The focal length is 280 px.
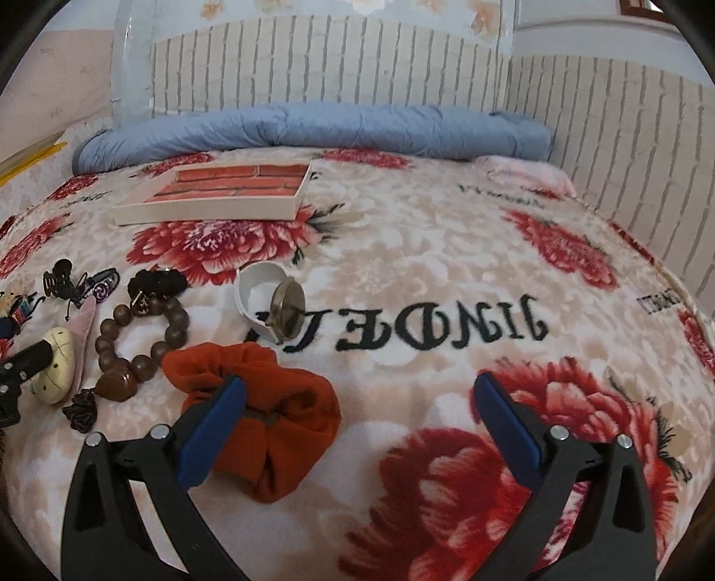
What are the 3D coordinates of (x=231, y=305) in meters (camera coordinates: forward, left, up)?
(0.223, 0.111, -0.011)

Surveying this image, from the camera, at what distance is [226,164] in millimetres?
506

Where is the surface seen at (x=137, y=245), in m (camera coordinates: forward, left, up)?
(0.282, 0.300, 0.065)

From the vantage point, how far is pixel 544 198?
69.0 cm

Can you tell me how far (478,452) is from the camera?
127mm

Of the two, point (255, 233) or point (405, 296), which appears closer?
point (405, 296)

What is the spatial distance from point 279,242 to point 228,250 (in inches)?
2.51

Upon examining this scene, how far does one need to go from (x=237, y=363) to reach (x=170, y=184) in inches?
22.33

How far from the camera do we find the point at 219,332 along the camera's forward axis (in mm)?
196

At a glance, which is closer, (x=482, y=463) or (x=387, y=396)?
(x=482, y=463)

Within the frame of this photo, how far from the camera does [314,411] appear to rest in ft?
0.396

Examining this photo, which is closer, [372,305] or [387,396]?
[387,396]

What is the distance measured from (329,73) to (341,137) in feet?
1.774

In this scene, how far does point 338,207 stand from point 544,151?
93.6cm

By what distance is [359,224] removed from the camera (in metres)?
0.367

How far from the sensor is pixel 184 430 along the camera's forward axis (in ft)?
0.216

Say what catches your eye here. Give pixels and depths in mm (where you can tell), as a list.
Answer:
- rust-orange scrunchie (286,429): 113 mm
- small dark scrunchie (80,411)
- white-strapped watch (272,301): 186 mm

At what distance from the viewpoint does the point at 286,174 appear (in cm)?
52.1
